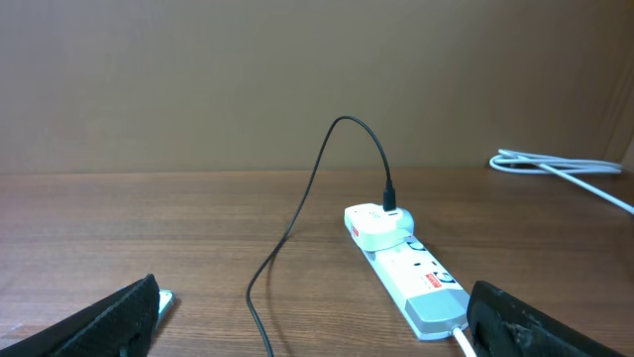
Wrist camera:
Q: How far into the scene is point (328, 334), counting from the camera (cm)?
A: around 30 centimeters
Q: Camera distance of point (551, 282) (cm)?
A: around 34 centimeters
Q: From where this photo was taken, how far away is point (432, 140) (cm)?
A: around 62 centimeters
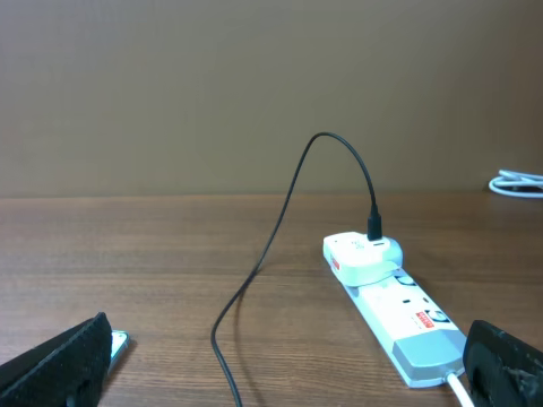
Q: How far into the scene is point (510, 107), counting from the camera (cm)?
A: around 56 centimeters
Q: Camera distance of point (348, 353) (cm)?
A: around 32 centimeters
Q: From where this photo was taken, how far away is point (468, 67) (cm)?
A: around 54 centimeters
